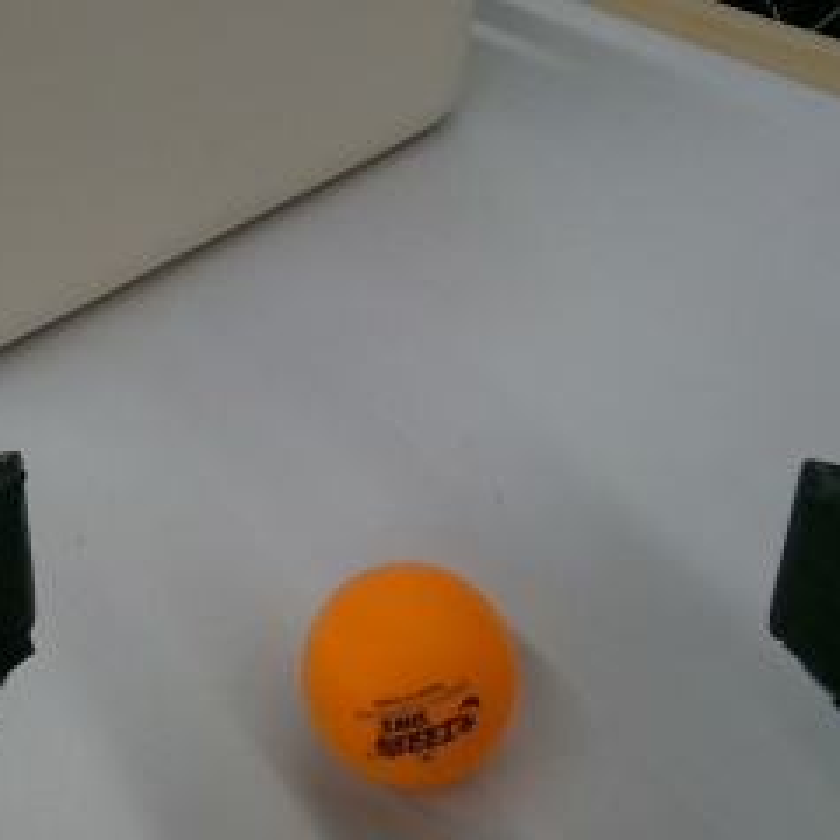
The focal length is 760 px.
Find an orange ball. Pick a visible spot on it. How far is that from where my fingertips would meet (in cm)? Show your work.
Where the fingertips would meet: at (384, 464), depth ~ 11.2 cm
Orange ball: at (411, 649), depth ~ 12.9 cm
Forward = object depth - fingertip depth = 12.9 - 11.2 = 1.7 cm
Right of the fingertips ~ 0.6 cm
Down from the fingertips ~ 3.3 cm
Straight-line distance = sqrt(forward**2 + right**2 + down**2) = sqrt(1.7**2 + 0.6**2 + 3.3**2) = 3.8 cm
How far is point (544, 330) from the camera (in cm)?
22.8
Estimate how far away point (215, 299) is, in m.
0.246
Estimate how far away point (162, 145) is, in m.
0.216
